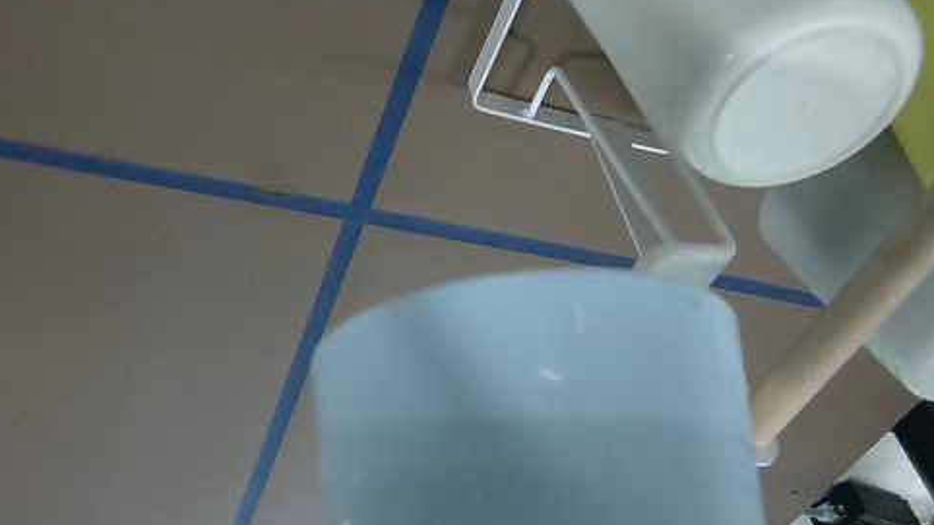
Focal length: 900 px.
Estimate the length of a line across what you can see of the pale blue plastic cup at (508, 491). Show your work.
Physical size ~ 5.7 cm
Opposite edges: (326, 507), (757, 471)
Apparent size = sqrt((757 - 326)**2 + (507 - 471)**2) = 433 px
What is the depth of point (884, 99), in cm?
20.1
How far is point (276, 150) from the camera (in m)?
0.383
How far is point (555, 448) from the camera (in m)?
0.096
